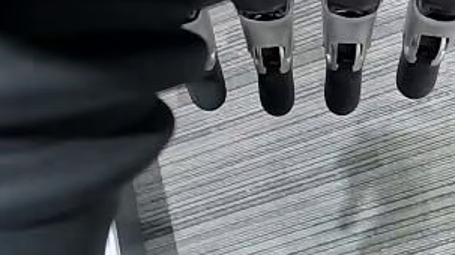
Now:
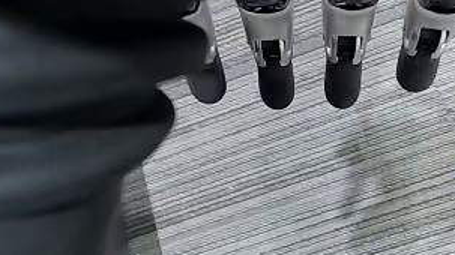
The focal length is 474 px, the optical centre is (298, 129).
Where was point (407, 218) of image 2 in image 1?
[426, 224]
